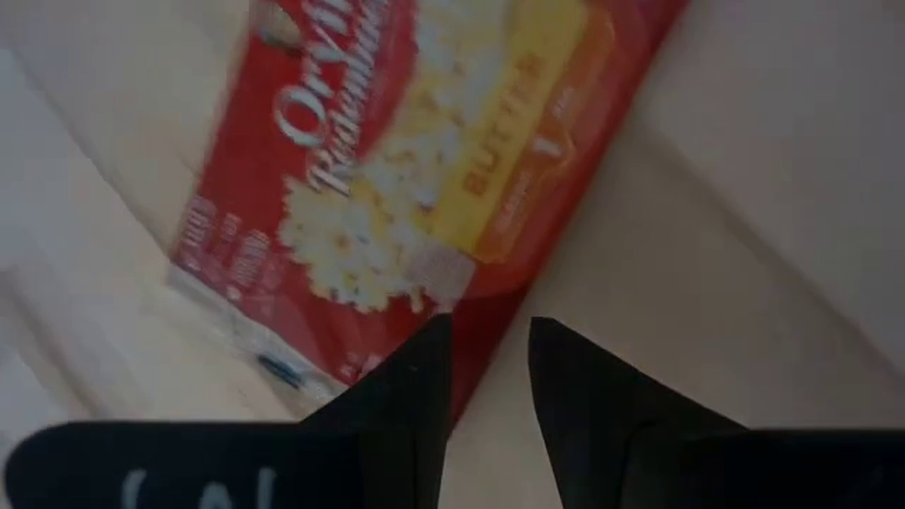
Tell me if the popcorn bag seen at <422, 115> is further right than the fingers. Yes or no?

no

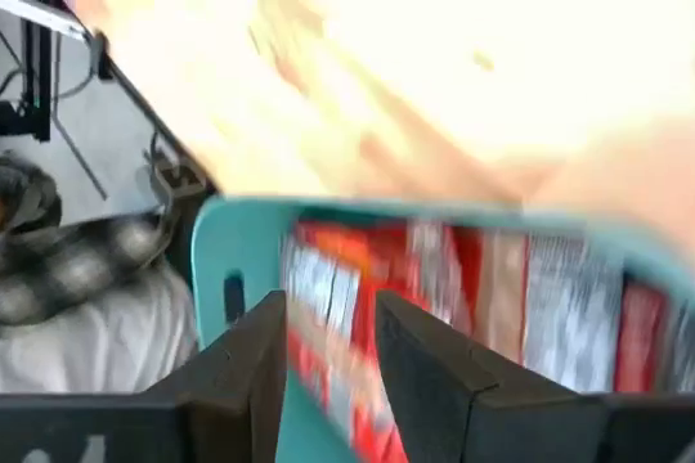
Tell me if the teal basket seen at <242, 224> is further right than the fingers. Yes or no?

no

